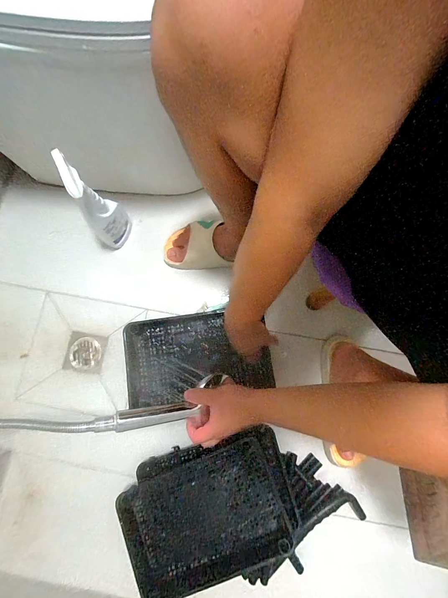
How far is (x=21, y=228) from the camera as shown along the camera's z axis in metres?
0.70

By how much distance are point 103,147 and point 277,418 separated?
64.0cm

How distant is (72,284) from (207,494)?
1.994 feet

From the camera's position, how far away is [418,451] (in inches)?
10.86

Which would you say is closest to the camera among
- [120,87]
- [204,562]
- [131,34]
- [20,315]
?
[131,34]

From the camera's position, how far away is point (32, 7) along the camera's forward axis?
0.93m

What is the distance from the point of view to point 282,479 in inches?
22.88

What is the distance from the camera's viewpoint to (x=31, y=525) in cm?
58.5

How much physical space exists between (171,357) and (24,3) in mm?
1337

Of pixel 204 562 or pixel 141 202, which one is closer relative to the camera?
pixel 204 562

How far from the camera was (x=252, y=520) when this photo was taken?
537mm

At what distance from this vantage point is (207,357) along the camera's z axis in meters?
0.62

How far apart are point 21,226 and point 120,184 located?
29.2cm

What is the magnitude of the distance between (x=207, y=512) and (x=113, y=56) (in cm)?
81.1

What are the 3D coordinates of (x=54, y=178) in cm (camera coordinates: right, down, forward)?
(-46.7, -33.1, 70.9)

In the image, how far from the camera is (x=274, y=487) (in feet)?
1.86

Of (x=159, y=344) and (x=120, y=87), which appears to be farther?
(x=159, y=344)

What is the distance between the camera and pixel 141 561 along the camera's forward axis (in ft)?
1.65

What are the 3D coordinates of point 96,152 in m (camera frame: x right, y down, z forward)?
(-0.285, -0.328, 0.575)

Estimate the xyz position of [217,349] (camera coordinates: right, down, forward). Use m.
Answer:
(-0.016, 0.123, 0.628)

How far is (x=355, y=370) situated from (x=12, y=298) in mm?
868

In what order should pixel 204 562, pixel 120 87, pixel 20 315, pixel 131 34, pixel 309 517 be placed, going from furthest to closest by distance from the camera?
pixel 20 315 → pixel 309 517 → pixel 204 562 → pixel 120 87 → pixel 131 34

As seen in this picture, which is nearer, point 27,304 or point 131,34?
point 131,34
